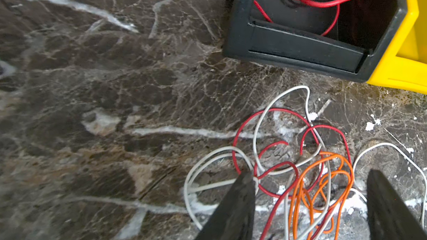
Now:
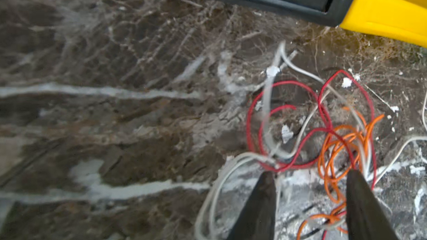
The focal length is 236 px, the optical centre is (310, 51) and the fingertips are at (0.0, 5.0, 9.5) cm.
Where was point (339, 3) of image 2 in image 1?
[367, 66]
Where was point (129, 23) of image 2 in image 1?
[216, 81]
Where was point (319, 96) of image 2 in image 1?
[348, 138]
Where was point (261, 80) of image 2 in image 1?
[303, 124]
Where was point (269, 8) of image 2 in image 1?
[315, 70]
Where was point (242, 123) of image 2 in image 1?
[291, 159]
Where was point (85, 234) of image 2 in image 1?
[186, 239]
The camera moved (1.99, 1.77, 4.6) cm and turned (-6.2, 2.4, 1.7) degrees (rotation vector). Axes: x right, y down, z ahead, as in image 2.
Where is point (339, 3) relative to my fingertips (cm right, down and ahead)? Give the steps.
In image 1: (367, 66)
Lens distortion: small, but non-square pixels can throw off triangulation
Depth by eye: about 14.6 cm
Right of the camera: about 1.8 cm
Down from the camera: about -2.8 cm
From the fingertips = (right, down, depth) - fingertips = (1.8, -2.8, 14.6) - (0.0, 5.0, 9.5) = (1.8, -7.8, 5.1) cm
Would the fingertips close on that exact spot? no
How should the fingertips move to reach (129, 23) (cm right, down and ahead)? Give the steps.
In image 1: (216, 81)
Lens distortion: small
Without the rotation = (216, 81) rotated by (6.2, -2.4, -1.7) degrees = (206, 59)
Shift in x = 206 - 129 = 77 px
Pixels from centre = 206 - 310 = -104 px
Depth = (focal length * move right - pixels from centre * move ahead) / shift = (236 * 1.99 - (-104) * 4.6) / 77 = (469.64 - (-478.4)) / 77 = 948.04 / 77 = 12.3 cm
Right of the camera = (x - centre x) * depth / focal length = (129 - 310) * 12.3 / 236 = -9.4 cm
Down from the camera = (y - centre y) * depth / focal length = (23 - 51) * 12.3 / 236 = -1.5 cm
From the fingertips = (right, down, depth) - fingertips = (-9.4, -1.5, 12.3) - (0.0, 5.0, 9.5) = (-9.4, -6.5, 2.8) cm
Would the fingertips close on that exact spot? no
